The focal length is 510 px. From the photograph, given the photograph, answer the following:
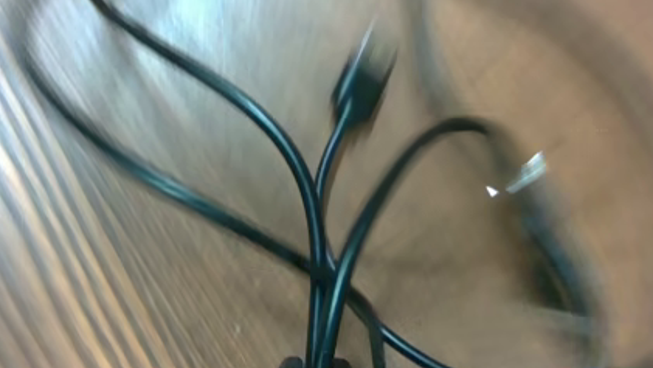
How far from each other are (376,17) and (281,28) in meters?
0.033

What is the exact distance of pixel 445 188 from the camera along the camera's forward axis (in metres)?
0.171

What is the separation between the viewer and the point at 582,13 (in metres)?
0.187

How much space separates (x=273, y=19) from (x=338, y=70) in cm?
2.8

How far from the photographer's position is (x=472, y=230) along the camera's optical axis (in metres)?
0.171

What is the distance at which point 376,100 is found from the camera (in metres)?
0.171

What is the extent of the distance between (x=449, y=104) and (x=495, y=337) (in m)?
0.080

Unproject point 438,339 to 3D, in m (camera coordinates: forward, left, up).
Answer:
(0.164, -0.037, -0.051)

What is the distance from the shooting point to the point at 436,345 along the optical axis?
0.164m

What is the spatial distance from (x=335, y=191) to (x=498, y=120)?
2.49 inches

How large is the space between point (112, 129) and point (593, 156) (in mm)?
164

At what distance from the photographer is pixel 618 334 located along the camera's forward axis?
0.569 feet

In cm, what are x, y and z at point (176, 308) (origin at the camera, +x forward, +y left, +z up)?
(15.4, 4.7, -3.8)

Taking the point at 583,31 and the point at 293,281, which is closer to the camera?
the point at 293,281

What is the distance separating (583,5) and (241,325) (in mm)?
167

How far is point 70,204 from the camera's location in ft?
0.503

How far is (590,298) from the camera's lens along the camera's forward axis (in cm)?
17.4

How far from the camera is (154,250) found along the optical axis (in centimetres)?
15.5

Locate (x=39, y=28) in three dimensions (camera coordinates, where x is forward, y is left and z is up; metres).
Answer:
(0.158, 0.091, 0.049)

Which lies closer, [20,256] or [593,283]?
[20,256]
